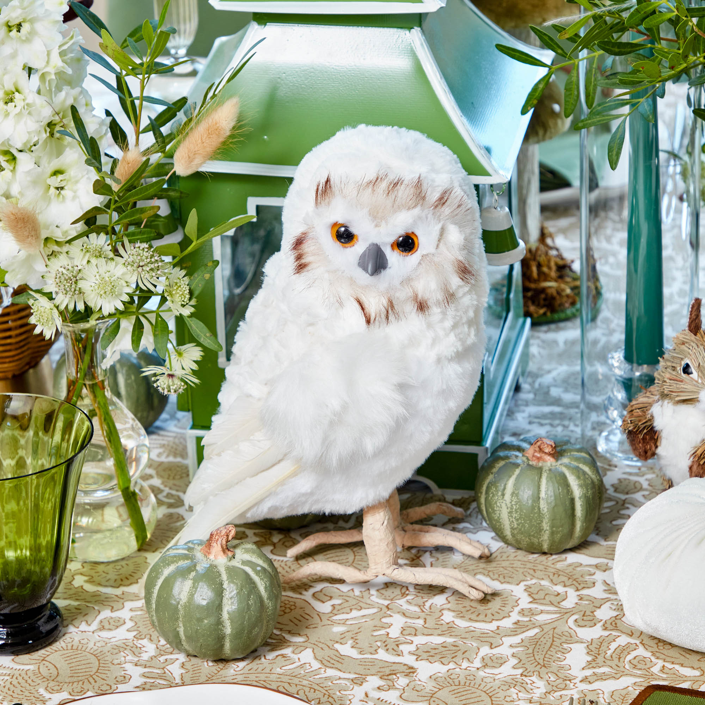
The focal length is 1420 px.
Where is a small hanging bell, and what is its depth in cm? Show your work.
Pixel: (500, 235)
Edge pixels: (492, 189), (507, 263)
Size in pixels = √((507 - 492)² + (263 - 189)²) = 76 px
Actual size ≈ 4.8 cm
Distance from the camera = focal length × actual size / size in pixels = 1420 × 4.8 / 76 = 89.7 cm
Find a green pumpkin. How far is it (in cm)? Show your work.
Pixel: (213, 596)
Edge pixels: (144, 593), (280, 599)
Size in pixels = √((280 - 144)² + (599 - 593)²) = 136 px
Actual size ≈ 7.6 cm
Distance from the camera = focal length × actual size / size in pixels = 1420 × 7.6 / 136 = 79.4 cm
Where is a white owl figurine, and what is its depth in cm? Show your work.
Pixel: (355, 354)
Edge pixels: (302, 576), (404, 129)
Size in pixels = √((404 - 302)² + (576 - 129)²) = 458 px
Actual size ≈ 26.8 cm
Distance from the camera = focal length × actual size / size in pixels = 1420 × 26.8 / 458 = 83.1 cm
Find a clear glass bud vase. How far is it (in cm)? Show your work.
Pixel: (106, 456)
Edge pixels: (87, 323), (121, 557)
Size in pixels = √((121 - 87)² + (557 - 323)²) = 236 px
Actual size ≈ 15.2 cm
Distance from the camera = focal length × actual size / size in pixels = 1420 × 15.2 / 236 = 91.5 cm
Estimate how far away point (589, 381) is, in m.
1.021
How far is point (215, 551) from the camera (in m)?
0.809
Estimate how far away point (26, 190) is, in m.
0.811
